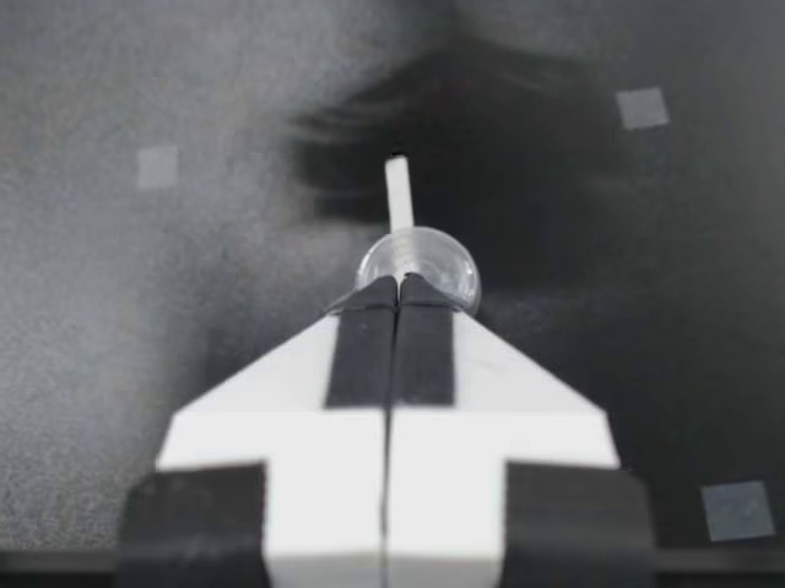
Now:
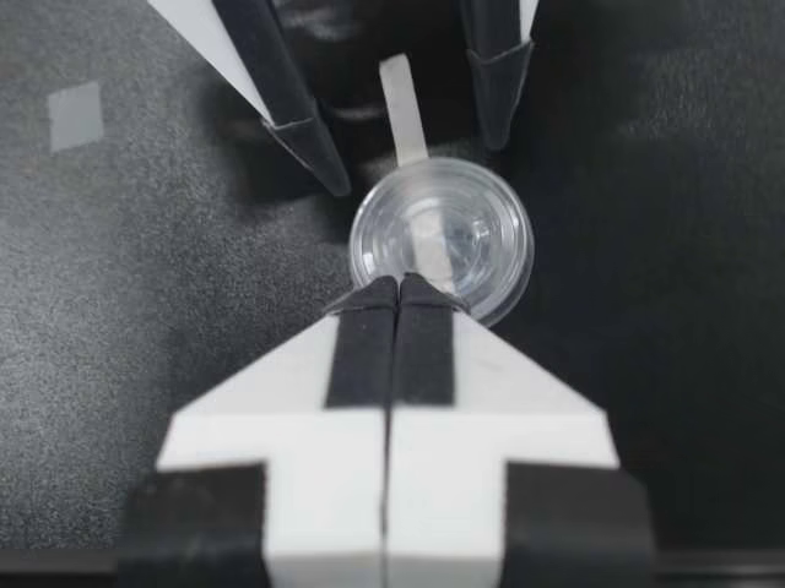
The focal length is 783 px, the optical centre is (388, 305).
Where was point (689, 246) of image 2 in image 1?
[585, 311]
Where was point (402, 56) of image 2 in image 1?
[402, 158]
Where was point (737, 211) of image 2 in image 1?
[620, 291]
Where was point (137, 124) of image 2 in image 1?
[204, 179]
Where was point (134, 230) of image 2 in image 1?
[191, 254]
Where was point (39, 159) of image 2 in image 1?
[125, 195]
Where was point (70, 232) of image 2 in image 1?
[142, 249]
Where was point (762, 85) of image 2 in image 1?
[645, 210]
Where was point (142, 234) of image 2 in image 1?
[197, 257]
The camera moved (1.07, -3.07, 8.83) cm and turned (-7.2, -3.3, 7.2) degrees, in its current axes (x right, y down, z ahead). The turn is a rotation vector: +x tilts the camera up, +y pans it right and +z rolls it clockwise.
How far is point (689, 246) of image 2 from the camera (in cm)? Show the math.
Match in image 1: (585, 311)
Lens distortion: small
Without the rotation = (585, 311) rotated by (7.2, 3.3, -7.2) degrees = (629, 183)
Parallax in y = 183 - 246 = -63 px
Pixels from centre = 183 - 305 = -122 px
Depth = (focal length * move down - pixels from centre * move ahead) / parallax = (783 * (-3.07) - (-122) * 8.83) / (-63) = (-2403.81 - (-1077.26)) / (-63) = -1326.55 / (-63) = 21.1 cm
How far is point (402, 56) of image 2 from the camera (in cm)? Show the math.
Match in image 1: (402, 158)
Lens distortion: small
Without the rotation = (402, 158) rotated by (7.2, 3.3, -7.2) degrees = (423, 49)
Parallax in x = 423 - 402 = 21 px
Pixels from centre = 423 - 388 = 35 px
Depth = (focal length * move right - pixels from centre * move ahead) / parallax = (783 * 1.07 - 35 * 8.83) / 21 = (837.81 - 309.05) / 21 = 528.76 / 21 = 25.2 cm
